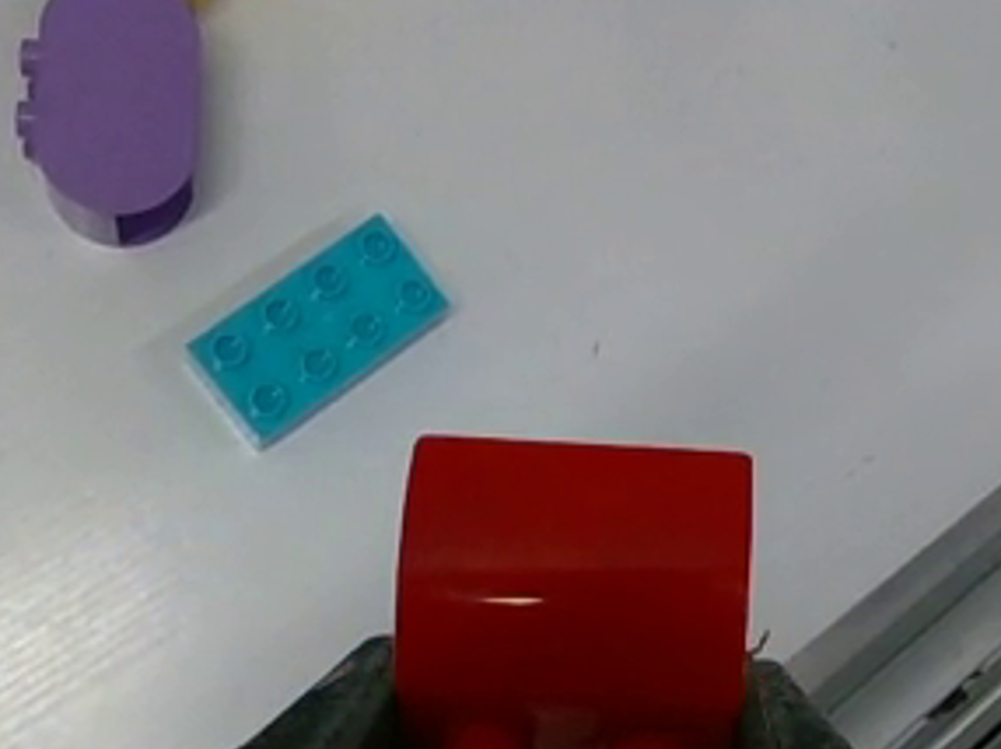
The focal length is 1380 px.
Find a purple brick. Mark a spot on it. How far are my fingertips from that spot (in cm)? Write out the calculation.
Where the fingertips would meet: pixel (570, 681), depth ≈ 14.9 cm
Purple brick: pixel (110, 113), depth ≈ 33.8 cm
Forward = object depth - fingertip depth = 33.8 - 14.9 = 18.9 cm
Right of the fingertips ≈ -12.2 cm
Down from the fingertips ≈ -11.9 cm
Straight-line distance = √(forward² + right² + down²) = √(18.9² + (-12.2)² + (-11.9)²) = 25.4 cm
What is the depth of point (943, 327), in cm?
44.2
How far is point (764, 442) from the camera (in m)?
0.418
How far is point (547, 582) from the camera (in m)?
0.125
